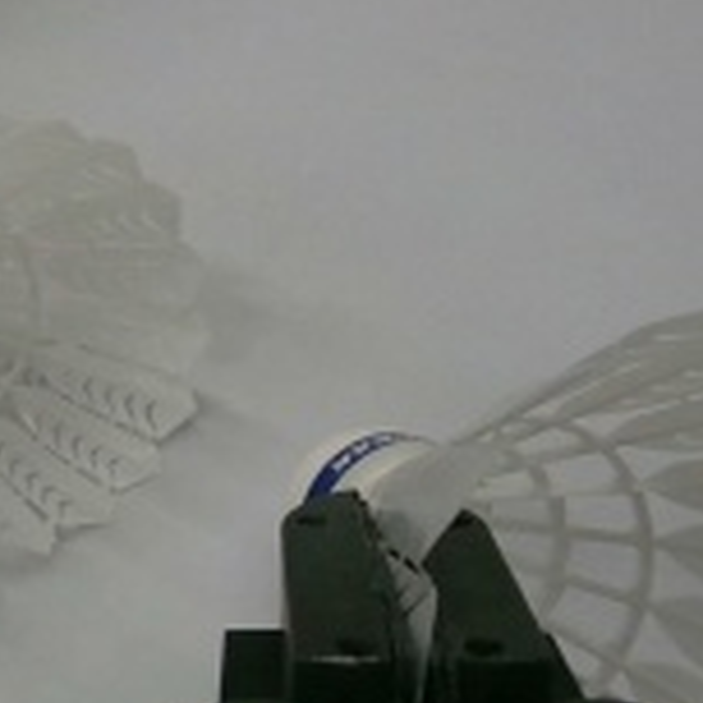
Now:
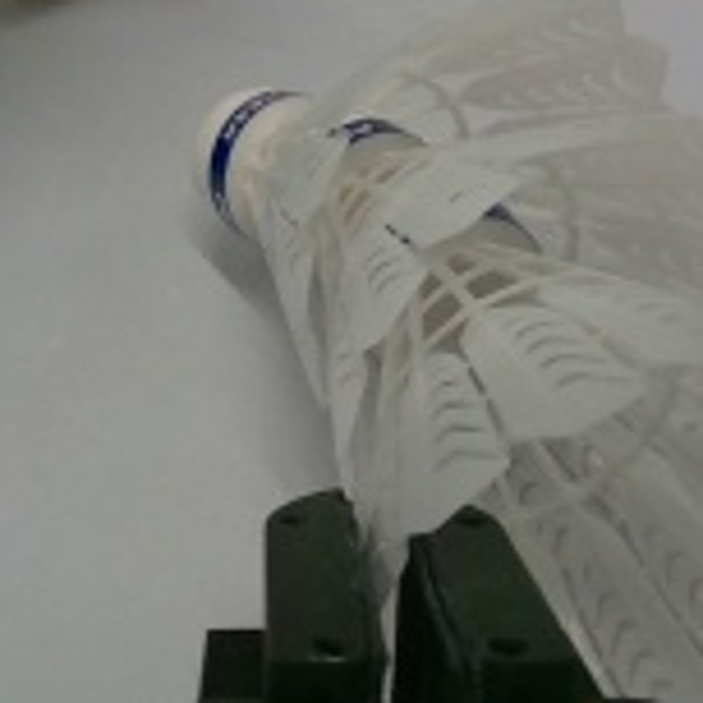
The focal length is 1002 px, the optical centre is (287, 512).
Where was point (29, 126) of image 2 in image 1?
out of view
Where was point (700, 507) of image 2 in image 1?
[182, 414]
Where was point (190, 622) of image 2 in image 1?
out of view
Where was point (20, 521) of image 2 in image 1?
out of view
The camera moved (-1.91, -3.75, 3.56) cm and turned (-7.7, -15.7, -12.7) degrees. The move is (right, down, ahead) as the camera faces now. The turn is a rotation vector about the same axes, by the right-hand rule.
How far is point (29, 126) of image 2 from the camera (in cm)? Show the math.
Same point in image 1: out of view, so can't triangulate
Estimated depth ~ 22.7 cm
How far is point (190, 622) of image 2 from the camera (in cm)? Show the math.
Same point in image 1: out of view, so can't triangulate
Estimated depth ~ 14.5 cm
